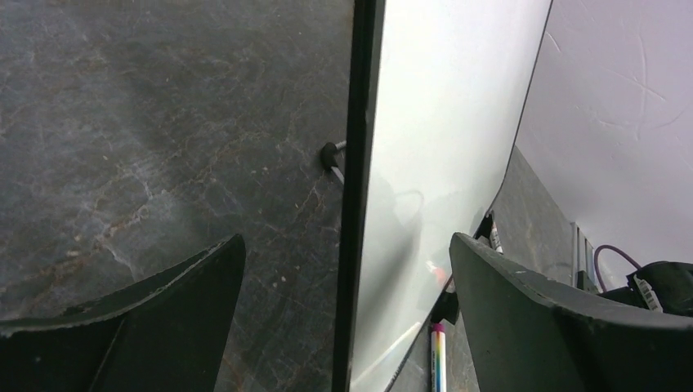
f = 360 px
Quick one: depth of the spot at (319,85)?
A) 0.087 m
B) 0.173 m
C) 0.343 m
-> C) 0.343 m
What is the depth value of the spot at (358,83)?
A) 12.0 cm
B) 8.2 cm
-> B) 8.2 cm
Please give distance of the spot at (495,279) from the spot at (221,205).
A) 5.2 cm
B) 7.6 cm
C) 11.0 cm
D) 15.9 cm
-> D) 15.9 cm
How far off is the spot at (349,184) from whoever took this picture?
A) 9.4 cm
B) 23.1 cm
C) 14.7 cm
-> A) 9.4 cm
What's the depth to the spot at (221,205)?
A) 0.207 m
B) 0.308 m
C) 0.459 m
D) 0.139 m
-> A) 0.207 m
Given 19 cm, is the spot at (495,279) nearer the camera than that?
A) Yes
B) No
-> A) Yes
